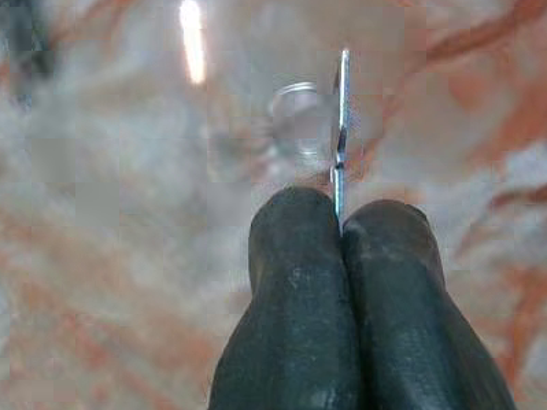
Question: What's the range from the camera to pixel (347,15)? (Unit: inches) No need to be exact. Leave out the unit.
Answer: 9

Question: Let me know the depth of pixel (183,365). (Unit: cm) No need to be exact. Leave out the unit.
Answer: 40

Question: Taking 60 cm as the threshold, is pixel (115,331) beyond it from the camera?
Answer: no

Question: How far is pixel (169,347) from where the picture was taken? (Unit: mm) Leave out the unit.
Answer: 401

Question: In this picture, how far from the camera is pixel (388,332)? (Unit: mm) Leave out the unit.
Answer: 63

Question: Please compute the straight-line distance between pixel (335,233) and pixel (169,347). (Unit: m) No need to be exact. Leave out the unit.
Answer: 0.34

